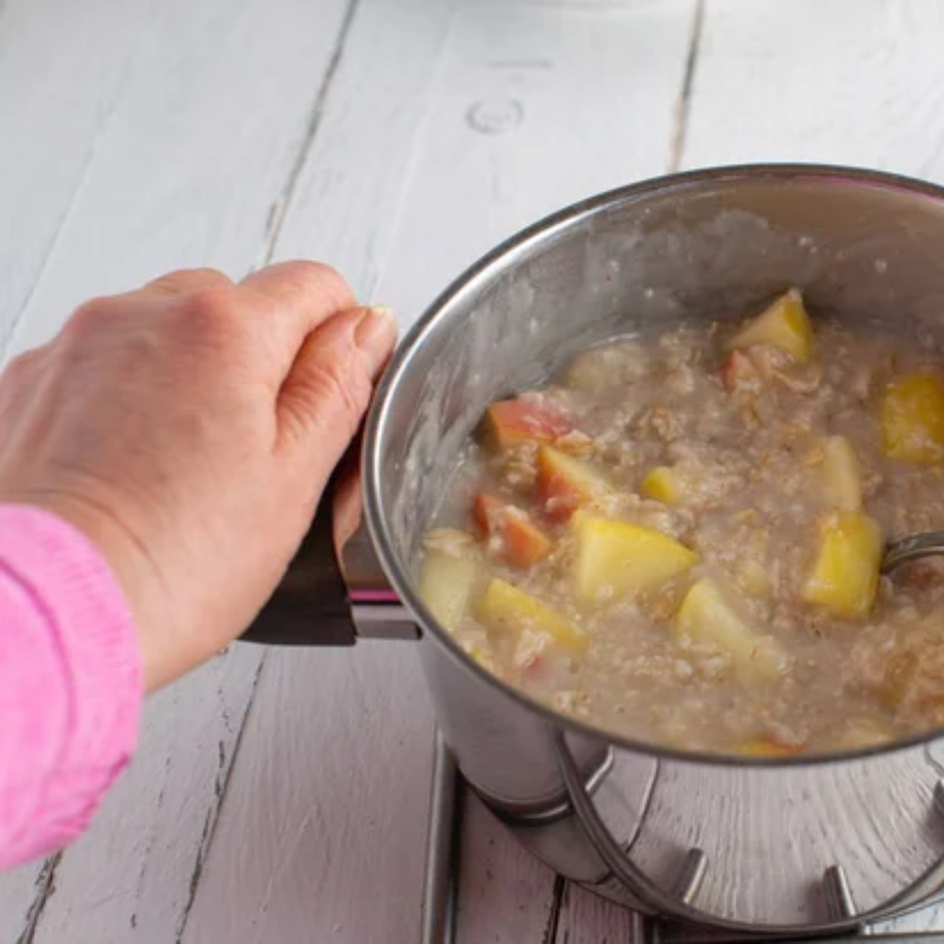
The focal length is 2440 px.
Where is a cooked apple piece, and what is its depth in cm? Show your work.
Location: (622, 558)
Edge pixels: (572, 563), (698, 558)
Size in the image = sqrt((698 - 572)^2 + (563 - 558)^2) = 126 px
Real size ≈ 2.8 cm
Distance from the camera = focal length * real size / size in the image = 2440 * 2.8 / 126 = 54.2 cm
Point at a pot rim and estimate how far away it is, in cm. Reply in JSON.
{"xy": [684, 184], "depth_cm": 57.3}
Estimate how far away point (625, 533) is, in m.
0.554
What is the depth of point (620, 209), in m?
0.571
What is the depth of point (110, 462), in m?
0.488
